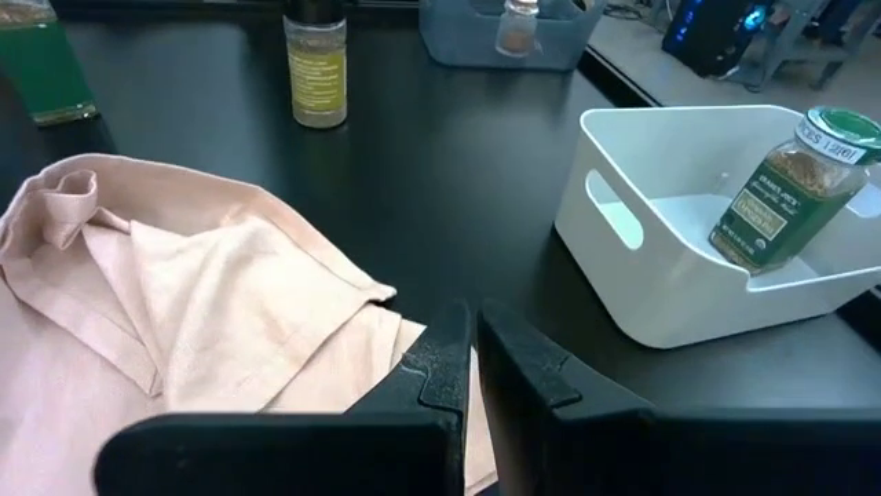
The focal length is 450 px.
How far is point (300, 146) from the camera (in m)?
0.357
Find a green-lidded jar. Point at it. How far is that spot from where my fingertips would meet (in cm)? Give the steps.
Where the fingertips would meet: pixel (481, 319), depth ≈ 10.9 cm
Green-lidded jar: pixel (792, 194), depth ≈ 27.0 cm
Ahead = object depth - fingertip depth = 27.0 - 10.9 = 16.1 cm
Right of the fingertips ≈ 20.6 cm
Down from the fingertips ≈ -4.8 cm
Straight-line distance = sqrt(ahead^2 + right^2 + down^2) = sqrt(16.1^2 + 20.6^2 + (-4.8)^2) = 26.6 cm
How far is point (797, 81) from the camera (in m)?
2.953
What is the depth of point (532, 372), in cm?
6.9
